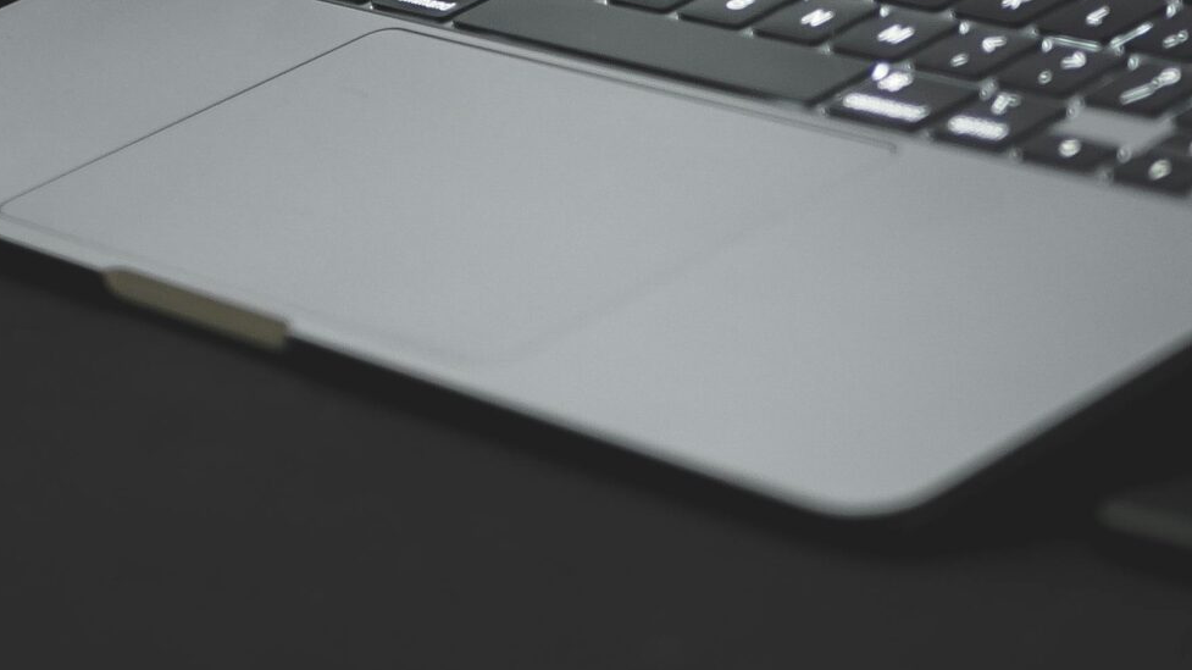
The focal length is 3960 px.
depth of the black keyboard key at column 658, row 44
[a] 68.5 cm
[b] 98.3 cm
a

